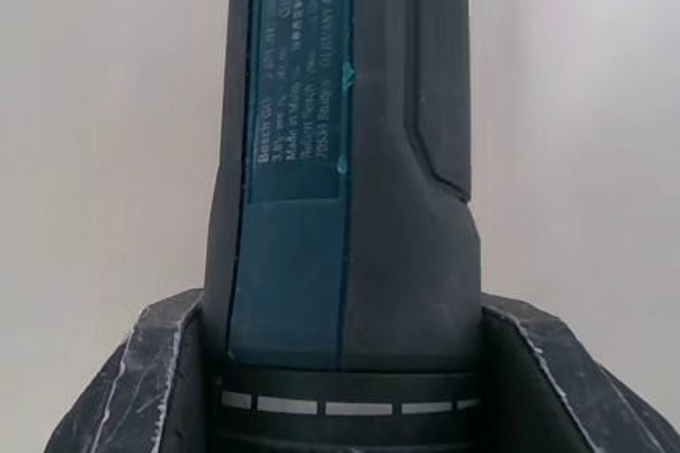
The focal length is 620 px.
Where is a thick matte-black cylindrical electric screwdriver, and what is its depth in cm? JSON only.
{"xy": [342, 303], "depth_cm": 7.1}
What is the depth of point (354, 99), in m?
0.072
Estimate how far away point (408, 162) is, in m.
0.073
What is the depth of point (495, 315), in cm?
7.8
